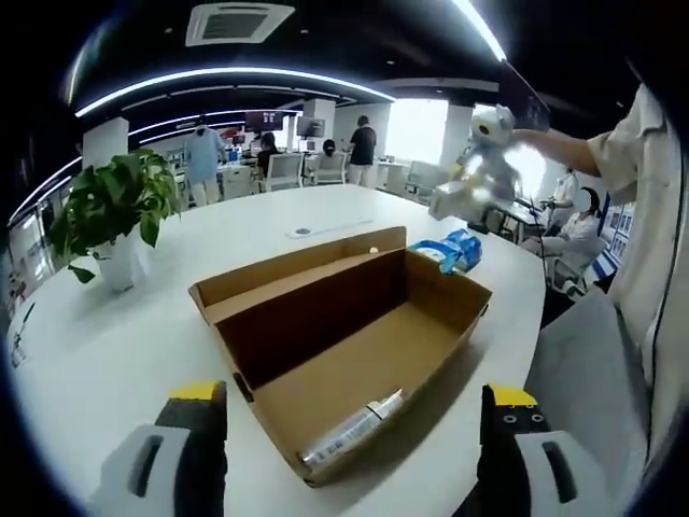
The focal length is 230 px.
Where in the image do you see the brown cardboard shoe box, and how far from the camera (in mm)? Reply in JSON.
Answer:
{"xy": [355, 324], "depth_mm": 319}

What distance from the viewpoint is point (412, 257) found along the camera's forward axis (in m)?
0.339

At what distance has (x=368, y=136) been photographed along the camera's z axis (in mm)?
2950

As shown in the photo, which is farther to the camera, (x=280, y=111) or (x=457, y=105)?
(x=457, y=105)

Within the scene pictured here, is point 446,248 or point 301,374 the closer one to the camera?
point 301,374

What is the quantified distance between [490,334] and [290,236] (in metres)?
0.506

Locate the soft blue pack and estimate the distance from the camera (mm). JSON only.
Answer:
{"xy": [459, 249], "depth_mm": 485}

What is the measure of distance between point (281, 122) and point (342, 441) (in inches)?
143.55

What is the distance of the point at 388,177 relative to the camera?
14.837 ft

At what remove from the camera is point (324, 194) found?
1.008 m

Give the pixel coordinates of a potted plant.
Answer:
(114,215)

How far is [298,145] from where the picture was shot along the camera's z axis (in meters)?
3.240

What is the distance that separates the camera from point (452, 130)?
3637 mm

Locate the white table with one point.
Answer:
[97, 345]

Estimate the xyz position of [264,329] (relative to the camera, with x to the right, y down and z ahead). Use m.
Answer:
(-0.094, 0.050, 0.218)

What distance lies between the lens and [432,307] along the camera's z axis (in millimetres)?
343

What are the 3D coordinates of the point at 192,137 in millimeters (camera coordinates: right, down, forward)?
(-1803, -1587, 1631)

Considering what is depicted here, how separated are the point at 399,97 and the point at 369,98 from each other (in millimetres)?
805

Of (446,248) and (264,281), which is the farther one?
(446,248)

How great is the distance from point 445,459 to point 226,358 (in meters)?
0.226

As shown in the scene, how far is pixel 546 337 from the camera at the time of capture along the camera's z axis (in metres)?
0.312

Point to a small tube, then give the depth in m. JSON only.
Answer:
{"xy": [355, 425], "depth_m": 0.170}
